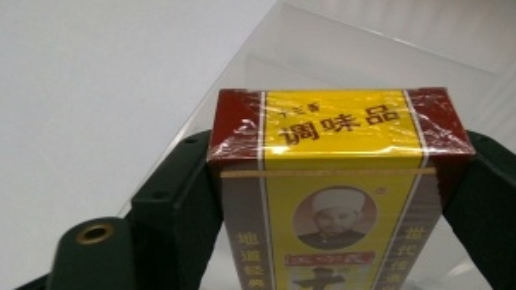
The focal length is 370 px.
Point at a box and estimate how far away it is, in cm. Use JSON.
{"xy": [339, 162], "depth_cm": 7.9}
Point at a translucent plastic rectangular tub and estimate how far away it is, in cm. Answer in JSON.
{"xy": [412, 17], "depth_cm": 23.2}
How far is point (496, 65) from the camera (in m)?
0.215
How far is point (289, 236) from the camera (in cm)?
9.6
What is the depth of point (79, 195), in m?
0.203
